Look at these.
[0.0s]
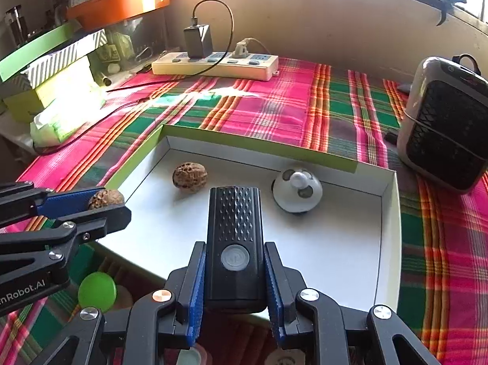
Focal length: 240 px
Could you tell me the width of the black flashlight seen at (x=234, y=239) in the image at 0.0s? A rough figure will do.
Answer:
about 27 mm
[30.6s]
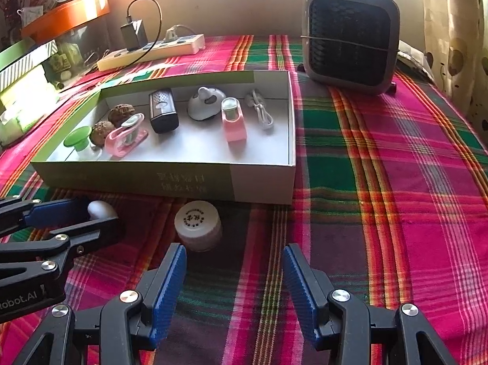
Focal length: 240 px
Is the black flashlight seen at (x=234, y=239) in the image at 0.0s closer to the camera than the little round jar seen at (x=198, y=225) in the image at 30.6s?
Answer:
yes
